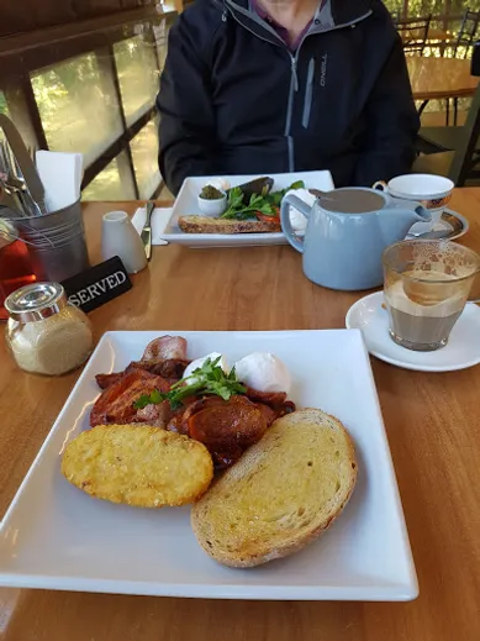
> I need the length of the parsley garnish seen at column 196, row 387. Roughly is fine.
I'd put the parsley garnish seen at column 196, row 387 at 9 cm.
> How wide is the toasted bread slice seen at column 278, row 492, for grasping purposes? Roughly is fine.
My estimate is 9 cm.
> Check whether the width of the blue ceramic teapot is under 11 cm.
no
